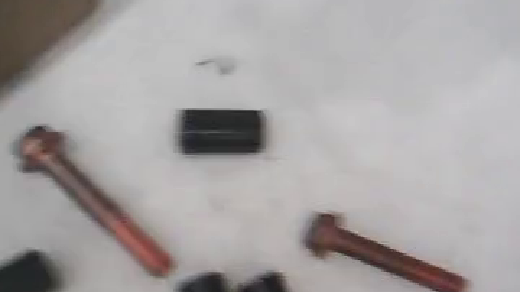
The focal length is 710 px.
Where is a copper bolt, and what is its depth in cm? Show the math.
Pixel: (42, 153)
Endpoints: (23, 136), (167, 252)
Apparent size = √((167 − 23)² + (252 − 136)²) = 185 px
Physical size ≈ 7.8 cm
Distance from the camera = focal length × physical size / apparent size = 710 × 7.8 / 185 = 29.9 cm
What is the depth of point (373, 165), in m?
0.372
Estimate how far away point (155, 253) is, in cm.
29.7
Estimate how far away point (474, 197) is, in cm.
38.8
